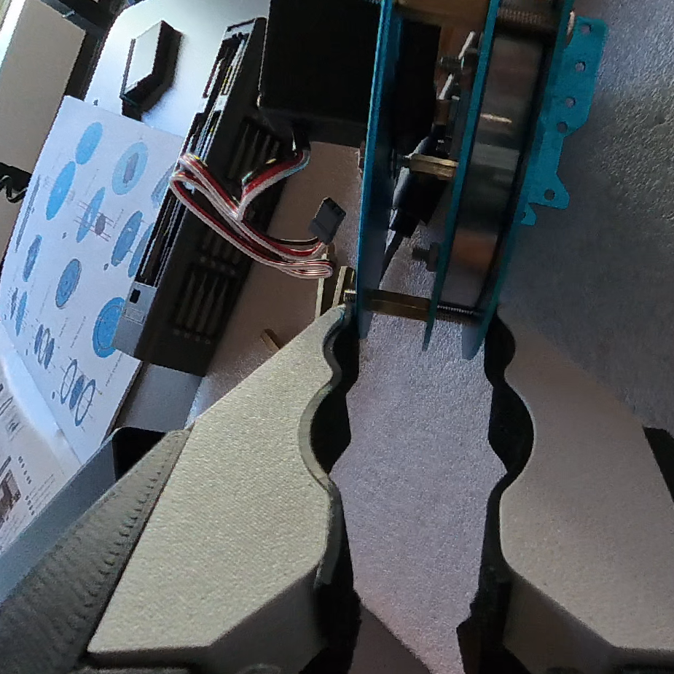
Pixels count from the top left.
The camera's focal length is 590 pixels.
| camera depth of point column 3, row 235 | 119.1 inches |
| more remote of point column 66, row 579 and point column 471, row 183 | point column 471, row 183 |
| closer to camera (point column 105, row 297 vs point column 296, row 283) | point column 296, row 283 |
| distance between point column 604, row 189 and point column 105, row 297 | 13.2 inches |
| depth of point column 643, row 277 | 6.0 inches |
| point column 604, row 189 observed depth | 6.7 inches |
